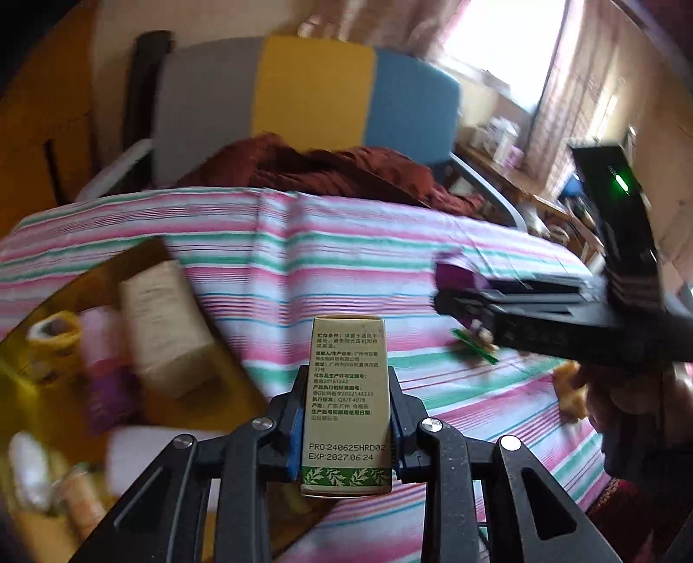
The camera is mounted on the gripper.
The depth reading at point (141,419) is 15.4 centimetres.
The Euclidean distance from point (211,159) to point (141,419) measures 52.5 centimetres.
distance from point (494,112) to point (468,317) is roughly 152.8 centimetres
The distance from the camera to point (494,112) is 99.4 centimetres.
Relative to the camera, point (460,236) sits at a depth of 43.9 centimetres.
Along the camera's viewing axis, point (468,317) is 15.9 centimetres out.
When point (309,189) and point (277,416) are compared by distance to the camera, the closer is point (277,416).
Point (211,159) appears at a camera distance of 46.2 centimetres.
